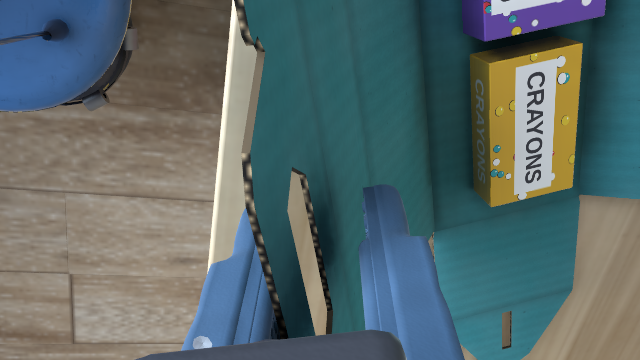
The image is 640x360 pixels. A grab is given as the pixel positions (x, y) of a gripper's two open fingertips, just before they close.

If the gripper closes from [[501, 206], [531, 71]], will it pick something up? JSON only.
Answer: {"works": false, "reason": "finger_hits_object"}

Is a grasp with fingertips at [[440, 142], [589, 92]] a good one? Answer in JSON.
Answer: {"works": true}

